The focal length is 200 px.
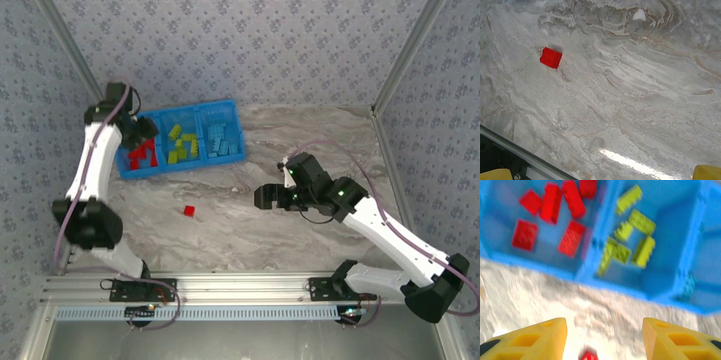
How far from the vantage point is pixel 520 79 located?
0.449 m

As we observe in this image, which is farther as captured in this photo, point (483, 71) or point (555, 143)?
point (483, 71)

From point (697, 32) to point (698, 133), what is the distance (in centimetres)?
13.3

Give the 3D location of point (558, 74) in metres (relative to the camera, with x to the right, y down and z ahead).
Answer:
(-0.080, -0.030, 0.392)

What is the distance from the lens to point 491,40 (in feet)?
1.694

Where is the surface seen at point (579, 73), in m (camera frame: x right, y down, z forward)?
(-0.037, -0.029, 0.366)

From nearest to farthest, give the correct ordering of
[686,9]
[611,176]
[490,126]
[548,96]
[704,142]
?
[704,142] < [686,9] < [611,176] < [548,96] < [490,126]

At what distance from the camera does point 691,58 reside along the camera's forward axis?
10.73 inches

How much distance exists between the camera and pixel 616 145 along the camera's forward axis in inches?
12.63

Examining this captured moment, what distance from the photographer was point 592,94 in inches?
13.74

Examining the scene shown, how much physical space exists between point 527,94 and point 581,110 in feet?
0.484

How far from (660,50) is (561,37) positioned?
7.63 inches

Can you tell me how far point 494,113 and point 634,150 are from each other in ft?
1.203

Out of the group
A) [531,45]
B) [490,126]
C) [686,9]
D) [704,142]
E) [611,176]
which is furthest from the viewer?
[490,126]

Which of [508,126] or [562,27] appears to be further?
[508,126]

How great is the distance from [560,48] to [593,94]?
11.9 centimetres

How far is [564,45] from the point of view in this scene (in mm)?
389

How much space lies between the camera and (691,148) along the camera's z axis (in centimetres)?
26.4

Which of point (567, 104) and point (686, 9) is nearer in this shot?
point (686, 9)

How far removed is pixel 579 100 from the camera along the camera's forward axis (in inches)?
14.28

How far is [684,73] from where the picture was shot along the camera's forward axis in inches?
10.85

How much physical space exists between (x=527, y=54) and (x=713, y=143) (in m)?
0.385

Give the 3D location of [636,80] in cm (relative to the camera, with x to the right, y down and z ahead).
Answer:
(5.4, -1.5, 31.1)
